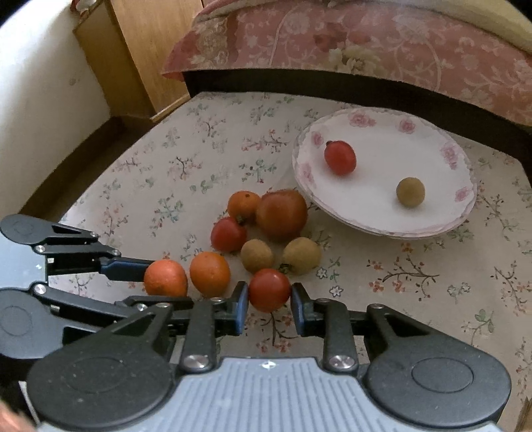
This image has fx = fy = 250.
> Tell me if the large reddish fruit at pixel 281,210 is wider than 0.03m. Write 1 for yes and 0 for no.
1
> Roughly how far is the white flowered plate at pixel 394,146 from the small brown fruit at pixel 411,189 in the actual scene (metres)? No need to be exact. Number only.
0.08
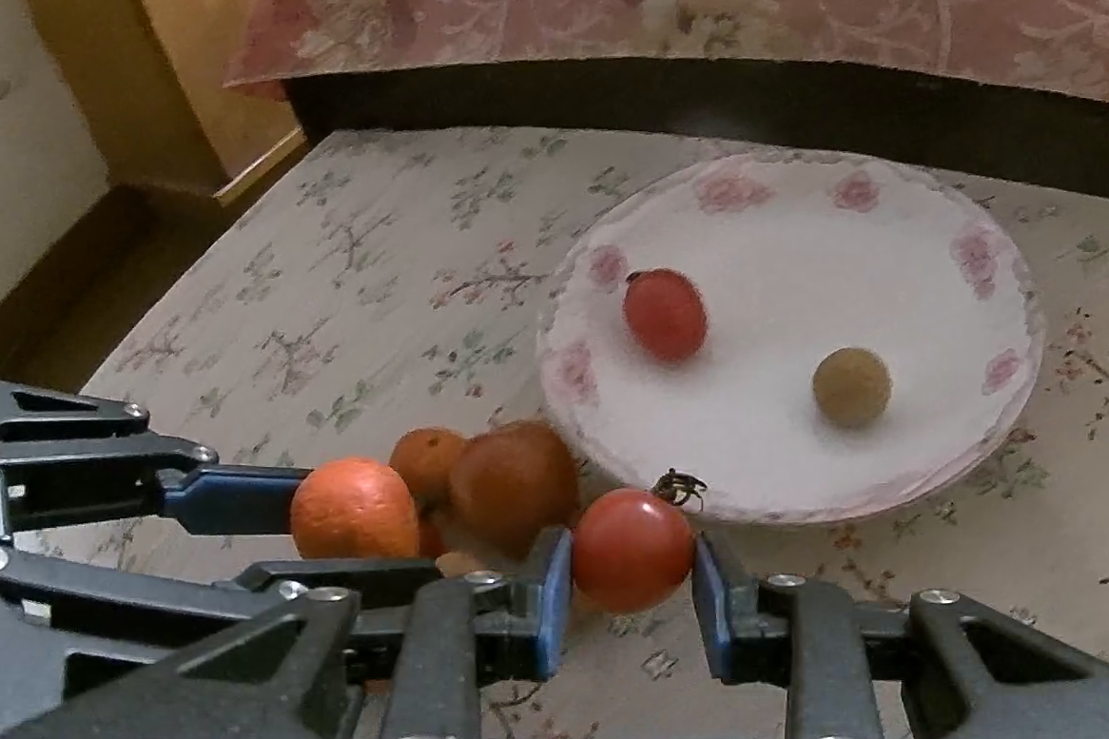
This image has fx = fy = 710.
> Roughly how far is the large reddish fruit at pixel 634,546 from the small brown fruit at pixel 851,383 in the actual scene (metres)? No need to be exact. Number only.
0.12
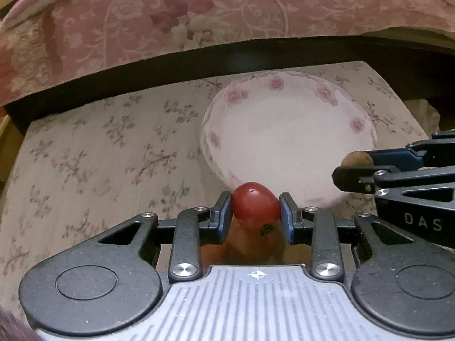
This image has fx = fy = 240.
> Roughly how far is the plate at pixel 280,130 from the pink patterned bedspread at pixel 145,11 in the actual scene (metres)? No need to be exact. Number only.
0.22
